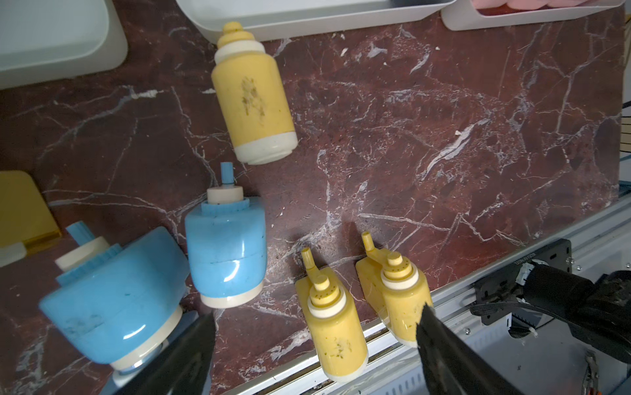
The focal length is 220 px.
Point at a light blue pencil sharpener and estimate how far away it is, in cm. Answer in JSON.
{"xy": [224, 224], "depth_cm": 14.7}
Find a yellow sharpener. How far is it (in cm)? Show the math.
Location: (329, 310)
Endpoints: (306, 322), (354, 305)
Apparent span = √((354 - 306)² + (322 - 305)²) = 51 px
True span ≈ 4.4 cm
Distance = focal length · true span / apparent span = 220 · 4.4 / 51 = 19.0 cm
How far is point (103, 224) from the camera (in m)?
0.200
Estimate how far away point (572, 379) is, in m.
0.439
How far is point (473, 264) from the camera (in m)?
0.334
